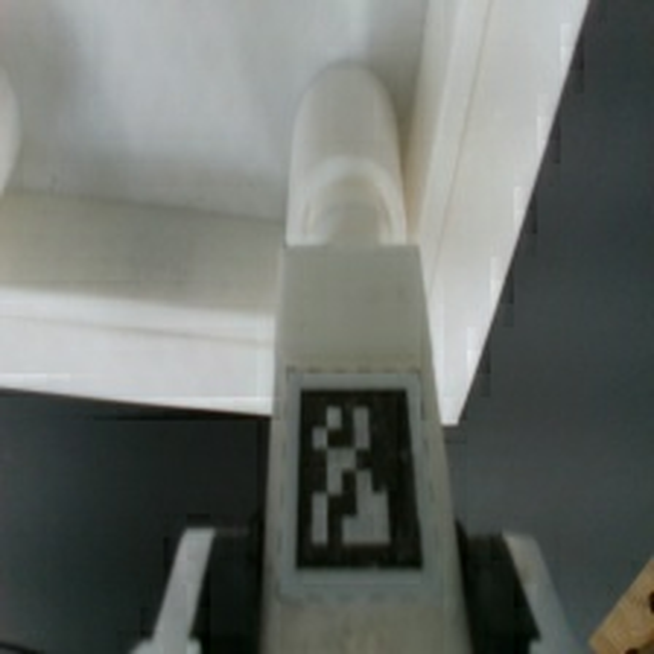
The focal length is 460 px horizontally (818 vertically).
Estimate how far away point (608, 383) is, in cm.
20.2
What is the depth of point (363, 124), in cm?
12.6
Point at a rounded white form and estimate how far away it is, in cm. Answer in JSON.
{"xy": [351, 162], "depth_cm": 12.0}
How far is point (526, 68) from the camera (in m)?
0.107
